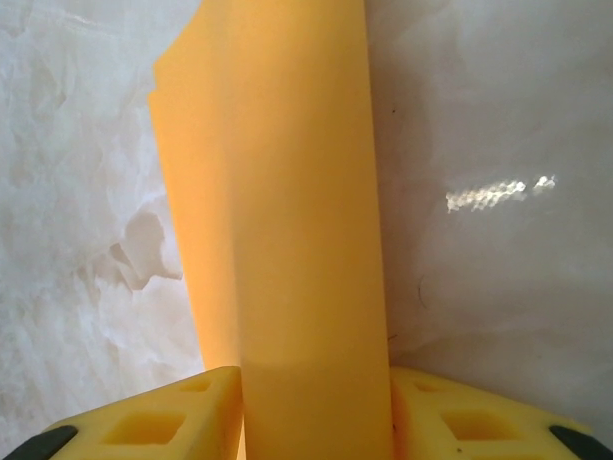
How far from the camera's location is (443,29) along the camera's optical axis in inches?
2.92

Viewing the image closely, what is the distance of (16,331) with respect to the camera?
24.4 centimetres

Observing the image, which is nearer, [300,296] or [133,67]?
[300,296]

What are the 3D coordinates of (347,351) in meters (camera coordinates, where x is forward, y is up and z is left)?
(0.077, -0.024, -0.008)

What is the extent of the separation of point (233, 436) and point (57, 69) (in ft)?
0.526

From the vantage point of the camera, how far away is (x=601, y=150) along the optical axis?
63mm

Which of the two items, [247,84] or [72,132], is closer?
[247,84]

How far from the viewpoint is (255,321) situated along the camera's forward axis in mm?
83

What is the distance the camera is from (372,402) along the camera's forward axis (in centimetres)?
7.8

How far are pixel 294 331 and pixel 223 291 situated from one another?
46mm

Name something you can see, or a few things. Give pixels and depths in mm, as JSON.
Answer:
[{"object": "paper", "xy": [281, 212], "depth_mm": 78}]

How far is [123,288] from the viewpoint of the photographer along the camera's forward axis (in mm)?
158

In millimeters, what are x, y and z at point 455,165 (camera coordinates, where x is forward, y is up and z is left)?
(76, 13, -29)

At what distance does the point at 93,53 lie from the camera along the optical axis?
14.5cm

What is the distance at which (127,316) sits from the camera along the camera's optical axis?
16.0cm

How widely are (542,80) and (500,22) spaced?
0.50 inches

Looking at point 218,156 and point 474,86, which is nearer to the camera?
point 474,86

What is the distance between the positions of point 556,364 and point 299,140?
0.064 metres
